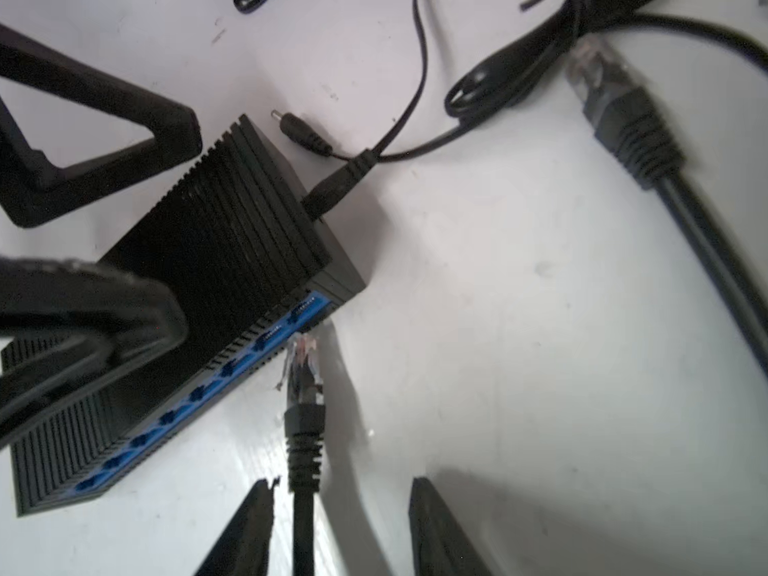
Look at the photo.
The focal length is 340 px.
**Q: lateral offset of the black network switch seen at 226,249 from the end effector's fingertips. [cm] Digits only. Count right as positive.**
-3.6

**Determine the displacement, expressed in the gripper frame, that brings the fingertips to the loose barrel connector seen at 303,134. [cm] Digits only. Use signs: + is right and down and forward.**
(-1.4, -8.1, 8.8)

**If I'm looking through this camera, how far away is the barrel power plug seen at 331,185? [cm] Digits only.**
10.6

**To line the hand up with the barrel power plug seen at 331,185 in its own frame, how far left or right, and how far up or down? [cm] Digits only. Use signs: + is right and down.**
(-0.2, -6.9)

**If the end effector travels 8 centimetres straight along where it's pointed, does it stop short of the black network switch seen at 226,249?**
No.

